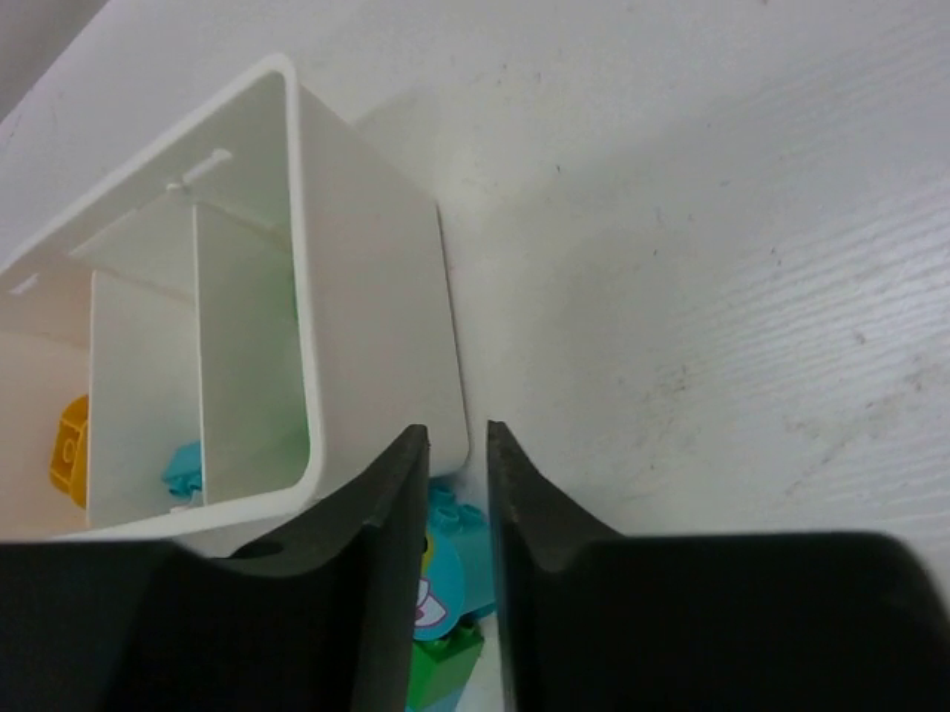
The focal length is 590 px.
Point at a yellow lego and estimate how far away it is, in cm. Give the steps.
Position in the image: (67, 467)
Endpoints: (68, 492), (70, 403)
Size in pixels = √((70 - 68)² + (492 - 403)²) = 89 px
True size ≈ 5.1 cm
Depth = focal length · true size / size in pixels = 590 · 5.1 / 89 = 33.8 cm
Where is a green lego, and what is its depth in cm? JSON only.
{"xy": [443, 663], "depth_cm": 19.8}
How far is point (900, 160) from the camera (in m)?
0.171
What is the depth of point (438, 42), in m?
0.275
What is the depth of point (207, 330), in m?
0.230
